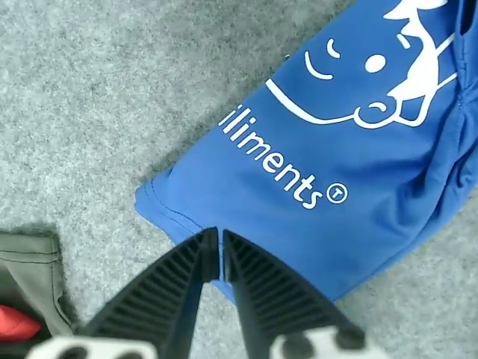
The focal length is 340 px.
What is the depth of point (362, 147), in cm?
20.4
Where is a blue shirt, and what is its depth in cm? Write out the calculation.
Pixel: (346, 161)
Edges: (276, 71), (424, 241)
Apparent size = sqrt((424 - 276)**2 + (241 - 71)**2) = 225 px
Actual size ~ 13.8 cm
Distance from the camera = focal length * actual size / apparent size = 340 * 13.8 / 225 = 20.9 cm
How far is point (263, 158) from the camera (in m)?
0.20
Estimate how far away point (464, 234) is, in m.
0.23
